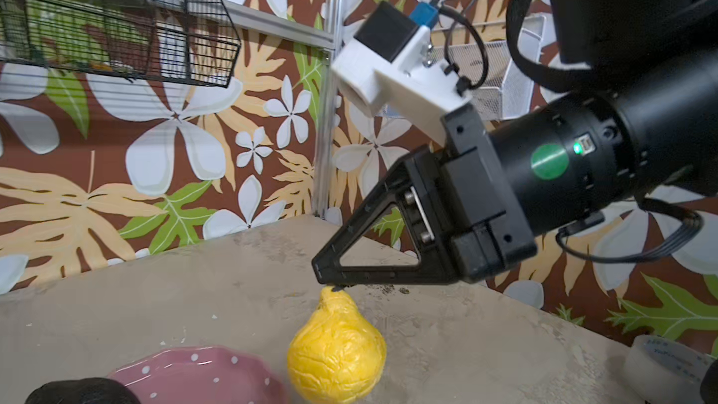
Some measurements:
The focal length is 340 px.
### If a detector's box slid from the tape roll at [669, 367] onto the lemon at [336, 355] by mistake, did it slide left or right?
Left

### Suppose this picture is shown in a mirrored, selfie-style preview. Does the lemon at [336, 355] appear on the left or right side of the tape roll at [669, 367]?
Right

